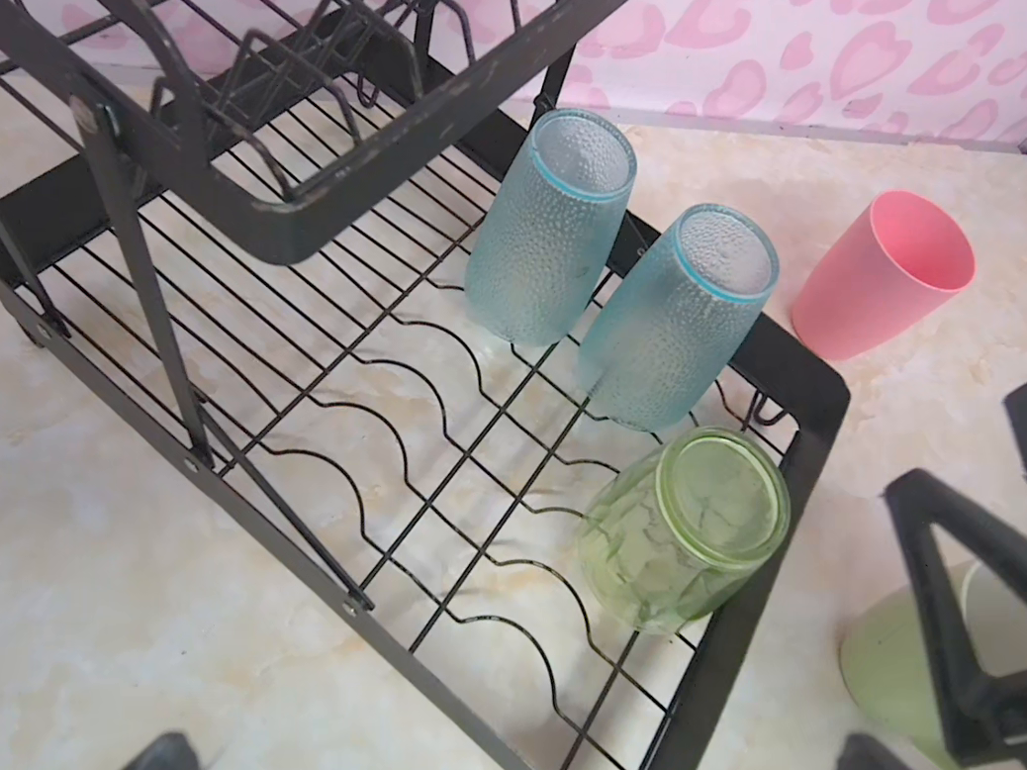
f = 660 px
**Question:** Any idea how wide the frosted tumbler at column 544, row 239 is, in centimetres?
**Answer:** I'd estimate 6.7 cm.

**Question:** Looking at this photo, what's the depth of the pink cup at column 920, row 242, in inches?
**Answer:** I'd estimate 18.6 in.

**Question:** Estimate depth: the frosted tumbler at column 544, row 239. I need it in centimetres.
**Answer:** Approximately 34.6 cm.

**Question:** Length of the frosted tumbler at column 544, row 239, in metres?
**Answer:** 0.128 m.

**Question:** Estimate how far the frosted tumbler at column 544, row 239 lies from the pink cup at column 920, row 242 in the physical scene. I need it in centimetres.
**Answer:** ~30.4 cm

